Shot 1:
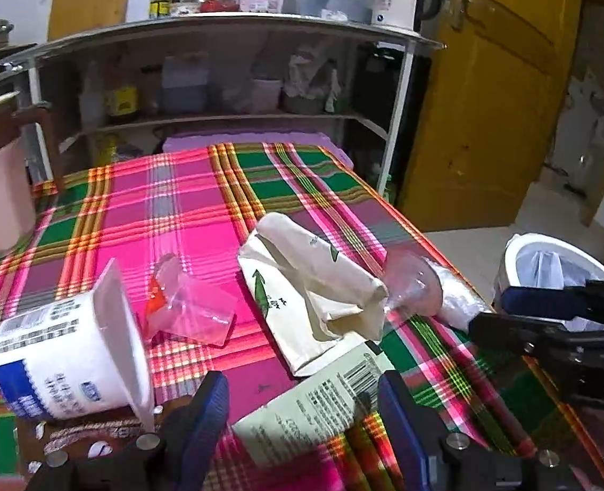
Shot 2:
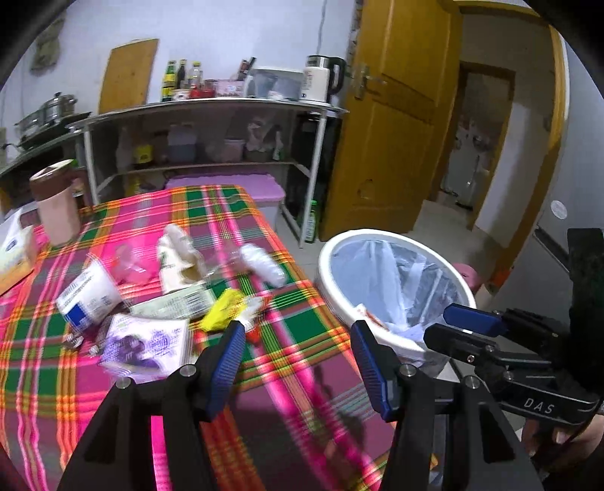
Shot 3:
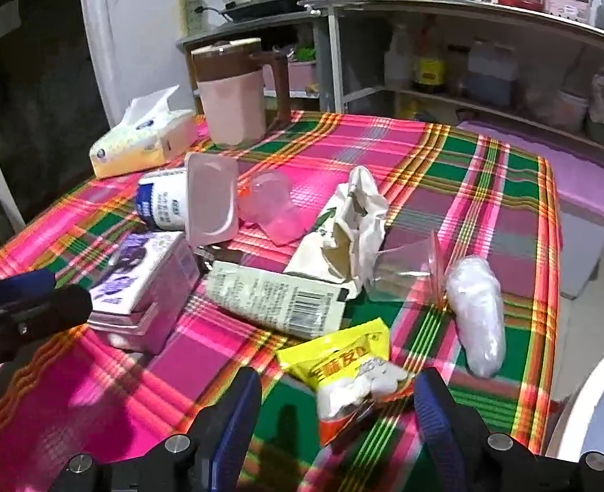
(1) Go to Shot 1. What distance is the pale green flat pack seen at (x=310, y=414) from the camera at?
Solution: 12 centimetres.
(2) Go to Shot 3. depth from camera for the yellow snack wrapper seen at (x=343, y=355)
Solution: 13 centimetres.
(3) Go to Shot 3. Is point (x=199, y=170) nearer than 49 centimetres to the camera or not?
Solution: Yes.
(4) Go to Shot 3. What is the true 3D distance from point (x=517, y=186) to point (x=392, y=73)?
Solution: 98 centimetres.
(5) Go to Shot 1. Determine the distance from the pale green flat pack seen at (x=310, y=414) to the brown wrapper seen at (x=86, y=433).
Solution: 10 centimetres.
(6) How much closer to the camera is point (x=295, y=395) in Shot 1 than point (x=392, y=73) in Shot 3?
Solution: 96 centimetres.
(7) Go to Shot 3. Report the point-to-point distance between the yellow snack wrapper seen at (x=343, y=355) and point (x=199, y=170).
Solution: 16 centimetres.
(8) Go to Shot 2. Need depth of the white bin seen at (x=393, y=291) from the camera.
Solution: 41 centimetres.
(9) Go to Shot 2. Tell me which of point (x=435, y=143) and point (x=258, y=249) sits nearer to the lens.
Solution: Point (x=258, y=249).
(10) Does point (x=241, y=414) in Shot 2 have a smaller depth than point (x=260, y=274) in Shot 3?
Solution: Yes.
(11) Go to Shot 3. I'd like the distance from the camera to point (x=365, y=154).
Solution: 36 centimetres.
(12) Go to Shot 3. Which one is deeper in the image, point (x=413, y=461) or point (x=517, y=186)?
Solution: Point (x=517, y=186).
